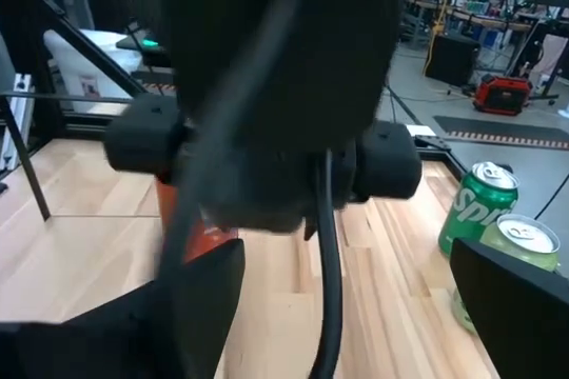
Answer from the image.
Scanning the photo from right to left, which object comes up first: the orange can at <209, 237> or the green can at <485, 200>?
the green can

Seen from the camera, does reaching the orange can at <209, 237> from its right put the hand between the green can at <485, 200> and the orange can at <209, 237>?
yes

